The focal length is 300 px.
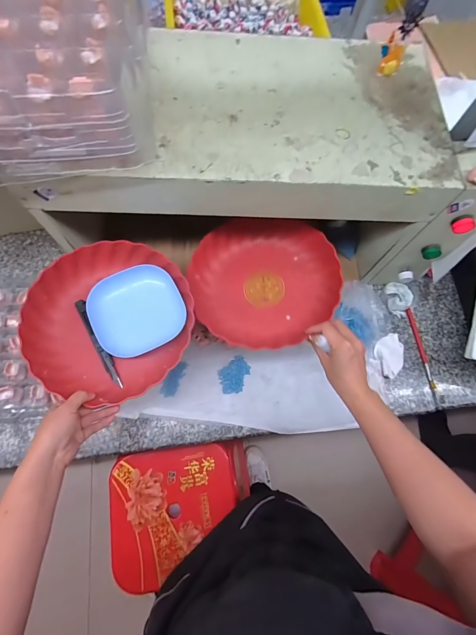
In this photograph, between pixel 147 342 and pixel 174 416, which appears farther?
pixel 174 416

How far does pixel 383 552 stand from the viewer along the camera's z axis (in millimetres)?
1169

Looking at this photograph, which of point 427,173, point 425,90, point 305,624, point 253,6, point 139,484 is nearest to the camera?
point 305,624

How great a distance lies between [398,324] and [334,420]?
0.25 metres

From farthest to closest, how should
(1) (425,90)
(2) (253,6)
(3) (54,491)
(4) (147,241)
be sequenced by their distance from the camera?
(2) (253,6) → (4) (147,241) → (1) (425,90) → (3) (54,491)

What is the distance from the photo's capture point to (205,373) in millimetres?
579

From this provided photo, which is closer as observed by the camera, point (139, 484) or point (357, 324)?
point (357, 324)

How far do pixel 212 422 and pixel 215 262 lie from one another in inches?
11.43

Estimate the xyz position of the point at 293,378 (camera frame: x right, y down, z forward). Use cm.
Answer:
(10.6, 11.9, 59.0)

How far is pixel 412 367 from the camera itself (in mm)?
610

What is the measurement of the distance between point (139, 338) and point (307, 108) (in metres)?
0.41

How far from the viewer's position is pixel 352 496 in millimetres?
1289

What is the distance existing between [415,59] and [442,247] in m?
0.30

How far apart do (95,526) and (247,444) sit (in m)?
0.65

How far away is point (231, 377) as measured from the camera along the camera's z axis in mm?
579

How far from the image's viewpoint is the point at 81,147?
0.31 m

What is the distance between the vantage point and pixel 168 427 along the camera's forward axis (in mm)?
548

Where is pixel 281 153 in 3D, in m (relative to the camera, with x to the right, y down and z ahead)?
(0.056, -0.213, 0.396)

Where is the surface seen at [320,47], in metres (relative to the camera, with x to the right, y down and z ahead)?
(0.128, -0.417, 0.472)

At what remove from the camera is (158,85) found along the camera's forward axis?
0.43 metres

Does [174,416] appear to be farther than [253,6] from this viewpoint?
No

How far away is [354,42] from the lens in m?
0.48
